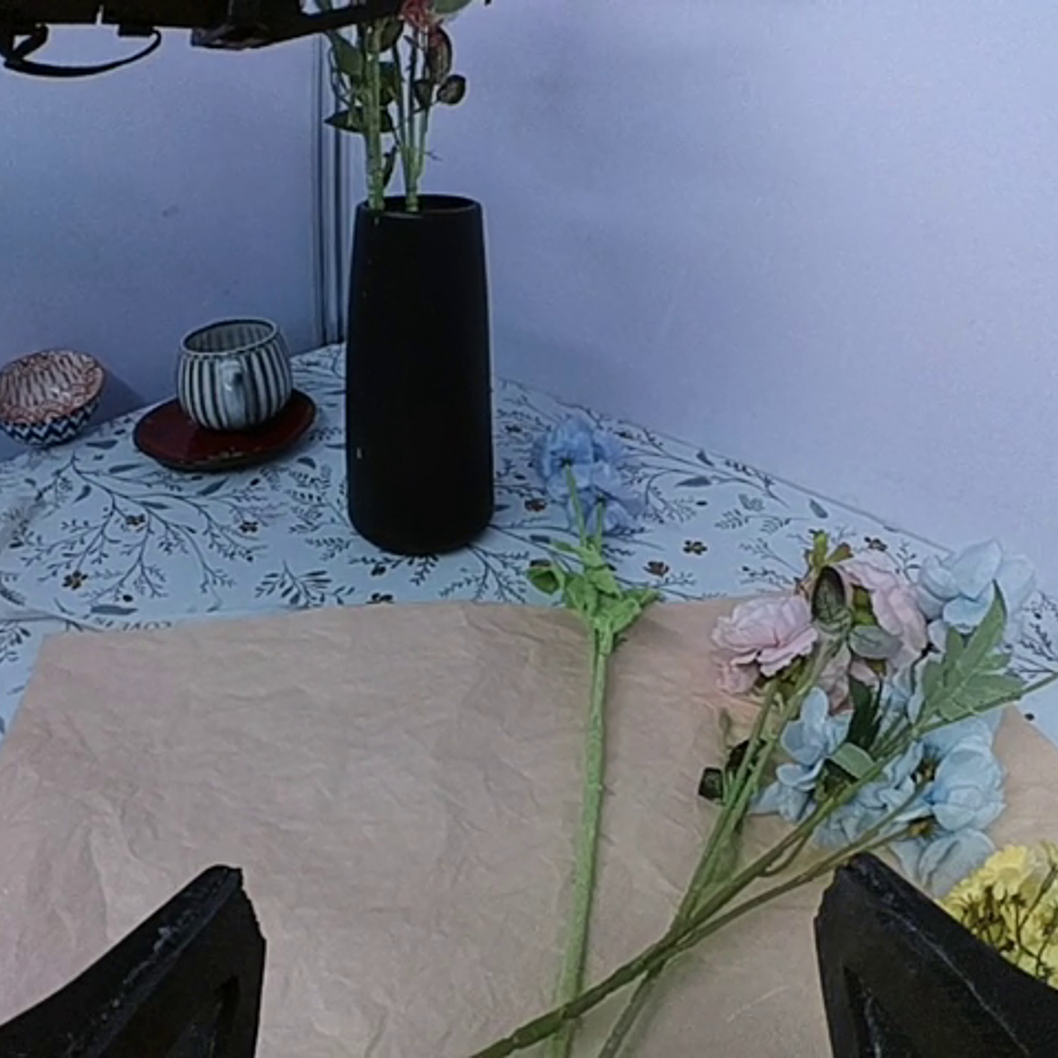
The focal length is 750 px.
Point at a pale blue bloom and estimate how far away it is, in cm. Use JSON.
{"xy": [574, 450], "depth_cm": 51.2}
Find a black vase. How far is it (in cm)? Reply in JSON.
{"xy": [417, 320], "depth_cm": 39.5}
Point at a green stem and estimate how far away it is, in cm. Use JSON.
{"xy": [587, 836], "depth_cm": 29.4}
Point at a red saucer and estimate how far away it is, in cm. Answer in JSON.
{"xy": [170, 439], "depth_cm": 56.8}
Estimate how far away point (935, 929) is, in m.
0.068
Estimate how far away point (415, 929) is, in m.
0.258
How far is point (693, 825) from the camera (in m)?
0.306
